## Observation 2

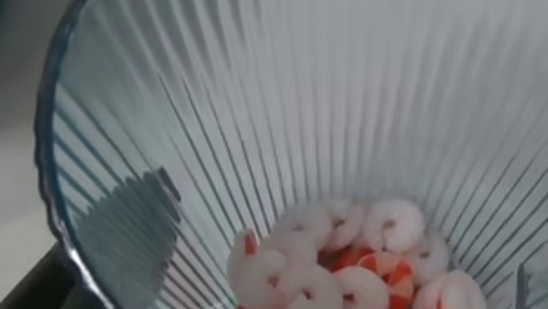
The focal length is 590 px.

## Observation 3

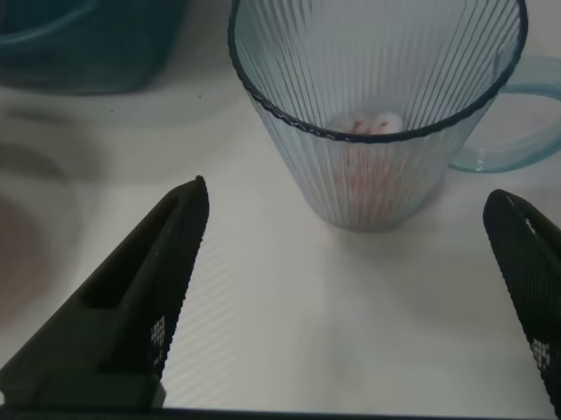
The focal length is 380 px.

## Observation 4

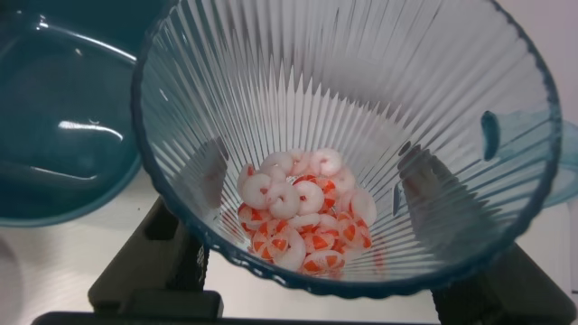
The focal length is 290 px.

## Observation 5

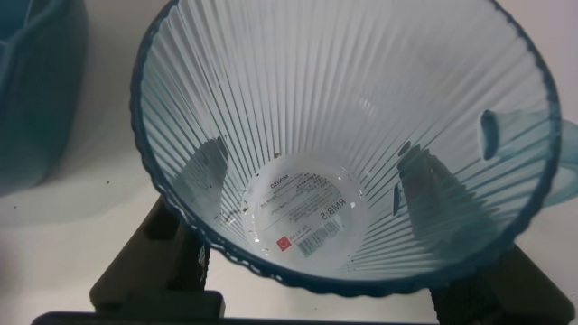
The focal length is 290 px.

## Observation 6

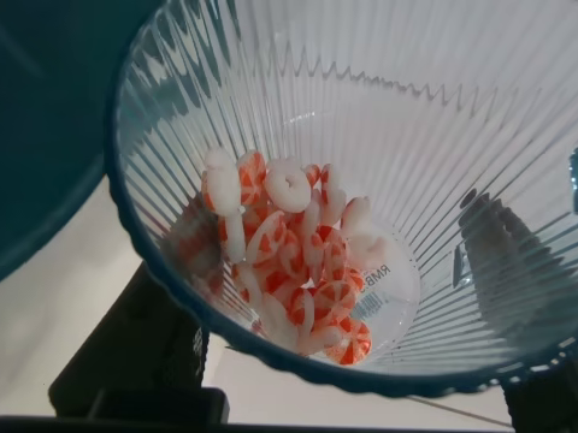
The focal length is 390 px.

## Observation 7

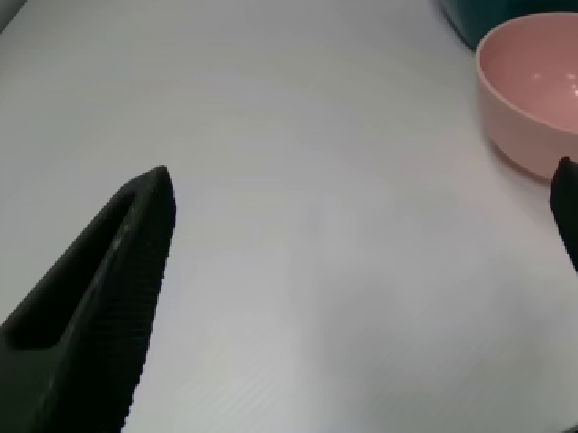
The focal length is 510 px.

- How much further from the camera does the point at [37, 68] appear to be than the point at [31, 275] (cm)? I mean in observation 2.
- 12.0 cm
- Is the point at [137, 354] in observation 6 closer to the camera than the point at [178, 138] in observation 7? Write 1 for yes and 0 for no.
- 1
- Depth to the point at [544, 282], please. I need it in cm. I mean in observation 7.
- 30.6 cm
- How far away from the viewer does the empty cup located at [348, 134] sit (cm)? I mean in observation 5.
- 15.6 cm
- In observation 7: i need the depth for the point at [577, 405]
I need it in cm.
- 25.7 cm
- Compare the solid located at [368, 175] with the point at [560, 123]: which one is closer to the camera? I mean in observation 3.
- The solid located at [368, 175]
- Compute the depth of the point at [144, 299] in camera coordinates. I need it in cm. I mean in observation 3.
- 8.1 cm
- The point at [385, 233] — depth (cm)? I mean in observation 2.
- 14.9 cm
